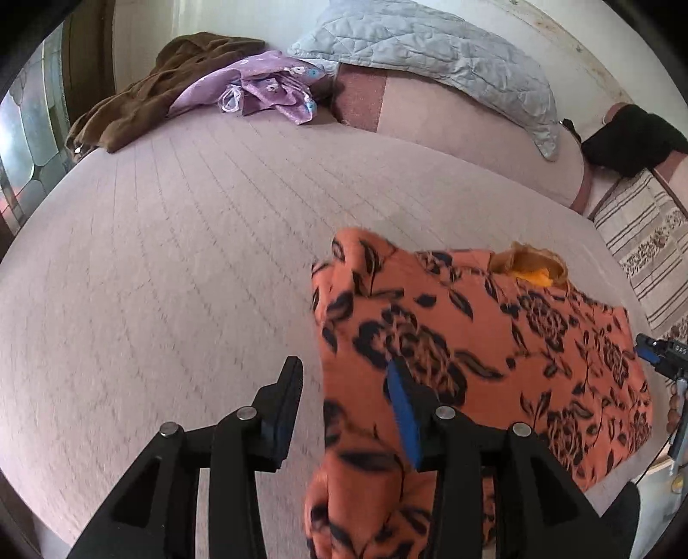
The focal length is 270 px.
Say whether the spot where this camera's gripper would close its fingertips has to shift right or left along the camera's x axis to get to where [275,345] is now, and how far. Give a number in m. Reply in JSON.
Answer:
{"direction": "left", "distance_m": 0.045}

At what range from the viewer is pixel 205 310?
0.576ft

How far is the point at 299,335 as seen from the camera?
0.181 m

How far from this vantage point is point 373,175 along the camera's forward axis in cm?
33.6

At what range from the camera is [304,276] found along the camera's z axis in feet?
0.694

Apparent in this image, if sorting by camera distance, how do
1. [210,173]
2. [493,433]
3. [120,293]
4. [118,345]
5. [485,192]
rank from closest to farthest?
[493,433] < [118,345] < [120,293] < [210,173] < [485,192]

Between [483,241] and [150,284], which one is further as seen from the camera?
[483,241]

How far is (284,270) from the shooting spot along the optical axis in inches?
8.32

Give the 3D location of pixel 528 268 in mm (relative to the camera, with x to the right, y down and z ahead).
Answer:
(225, -31, 264)

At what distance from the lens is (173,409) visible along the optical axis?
0.425ft

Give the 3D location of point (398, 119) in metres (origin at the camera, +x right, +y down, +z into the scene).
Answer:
(0.117, -0.368, 0.461)

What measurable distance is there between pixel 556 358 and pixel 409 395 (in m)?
0.201

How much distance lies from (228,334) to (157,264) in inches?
3.94

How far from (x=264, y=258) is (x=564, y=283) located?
37.1 cm

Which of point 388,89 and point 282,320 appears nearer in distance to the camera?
point 282,320

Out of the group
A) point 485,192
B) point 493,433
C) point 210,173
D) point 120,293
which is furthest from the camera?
point 485,192

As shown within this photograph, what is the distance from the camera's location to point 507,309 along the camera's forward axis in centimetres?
20.9

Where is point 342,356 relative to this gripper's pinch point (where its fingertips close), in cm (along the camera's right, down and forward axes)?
(0.0, 0.0, 1.7)

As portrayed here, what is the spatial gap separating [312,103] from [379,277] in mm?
384

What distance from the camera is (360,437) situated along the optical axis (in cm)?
12.1

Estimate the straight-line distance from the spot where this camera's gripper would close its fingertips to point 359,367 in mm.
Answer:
19

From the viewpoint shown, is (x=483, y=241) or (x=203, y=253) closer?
(x=203, y=253)

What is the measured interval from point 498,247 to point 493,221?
0.216ft

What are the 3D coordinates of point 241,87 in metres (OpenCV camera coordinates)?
(-0.176, -0.361, 0.331)

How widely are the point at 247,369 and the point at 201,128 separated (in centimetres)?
42.7

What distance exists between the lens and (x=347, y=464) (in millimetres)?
112

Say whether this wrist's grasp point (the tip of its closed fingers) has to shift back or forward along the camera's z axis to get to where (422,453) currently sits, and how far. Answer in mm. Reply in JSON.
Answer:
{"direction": "back", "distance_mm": 64}
